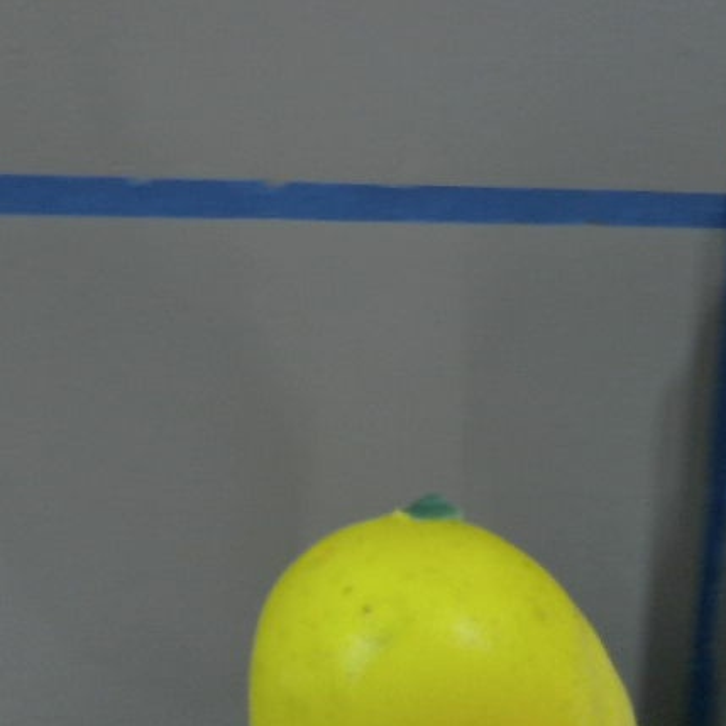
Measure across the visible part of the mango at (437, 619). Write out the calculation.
True span ≈ 5.6 cm
Opposite edges: (259, 619), (586, 619)
Span in pixels = 586 - 259 = 327 px
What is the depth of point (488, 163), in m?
0.225
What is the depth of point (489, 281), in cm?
23.1
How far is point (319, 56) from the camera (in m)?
0.214
